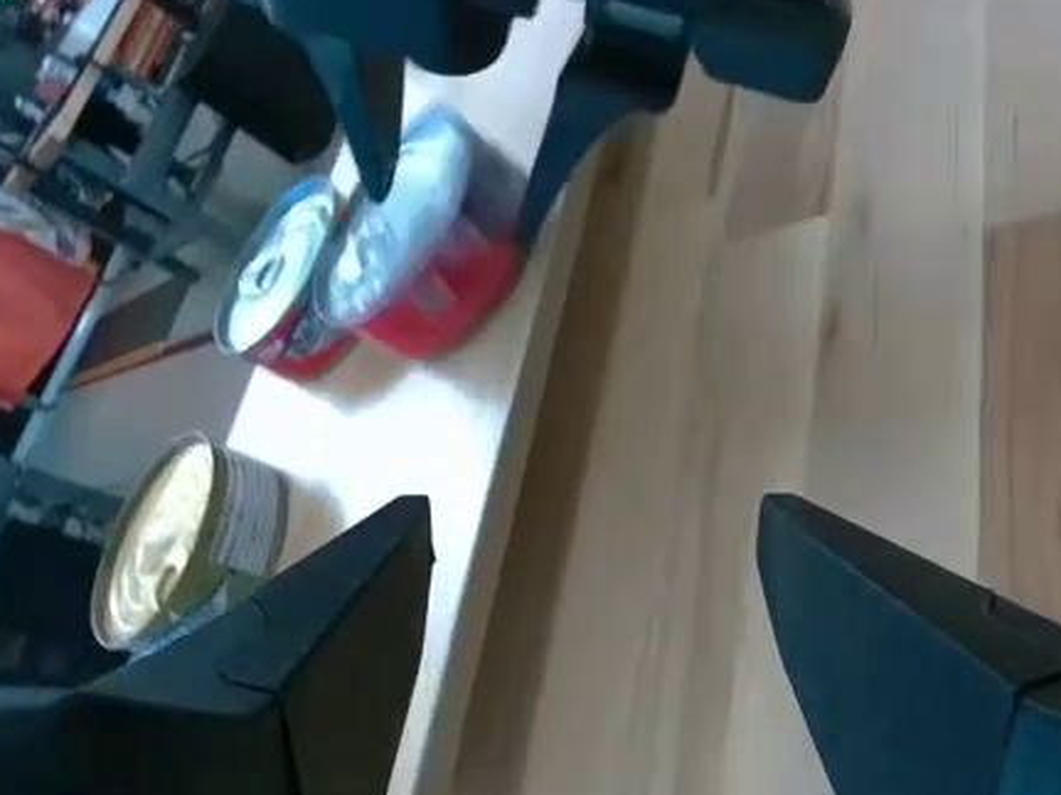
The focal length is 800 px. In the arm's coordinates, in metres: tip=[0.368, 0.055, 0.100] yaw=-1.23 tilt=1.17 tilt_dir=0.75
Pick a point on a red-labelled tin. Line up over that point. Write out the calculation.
Red-labelled tin: pixel (272, 328)
Spot straight below the gripper: (918, 705)
Offset right in the image ≈ -0.178 m
Offset up in the image ≈ 0.164 m
Image right, in the arm's axes = (cos(yaw), sin(yaw)) = (cos(-1.23), sin(-1.23)) = (0.334, -0.942)
Image up, in the arm's axes = (-sin(yaw), cos(yaw)) = (0.942, 0.334)
Move = offset right * image right + offset up * image up = -0.178 * (0.334, -0.942) + 0.164 * (0.942, 0.334) = (0.095, 0.222) m
Goal = tip + move = (0.368, 0.055) + (0.095, 0.222) = (0.463, 0.277) m
Length of the move = sqrt(0.095^2 + 0.222^2) = 0.241 m
Lined up already (within 0.02 m)? 0.241 >= 0.02, so no
